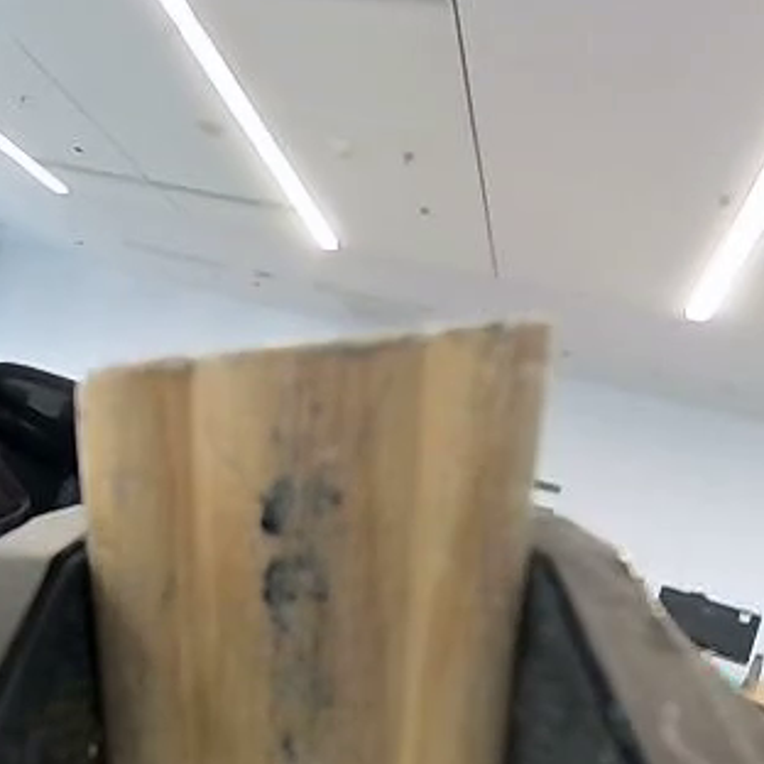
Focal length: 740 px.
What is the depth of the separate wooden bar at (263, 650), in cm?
7.4
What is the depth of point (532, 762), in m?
0.07
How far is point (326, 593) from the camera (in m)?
0.07
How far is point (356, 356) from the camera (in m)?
0.07
